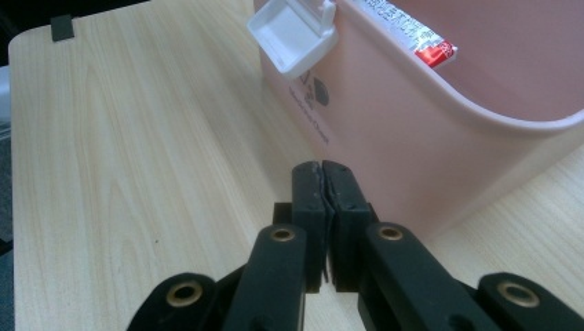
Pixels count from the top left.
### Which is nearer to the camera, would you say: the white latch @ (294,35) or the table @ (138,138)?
white latch

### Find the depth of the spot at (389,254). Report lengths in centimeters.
6.3

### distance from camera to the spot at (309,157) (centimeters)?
23.5

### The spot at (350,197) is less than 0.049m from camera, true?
no

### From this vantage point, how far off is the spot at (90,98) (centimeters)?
26.5

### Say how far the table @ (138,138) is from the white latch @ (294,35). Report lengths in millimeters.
164

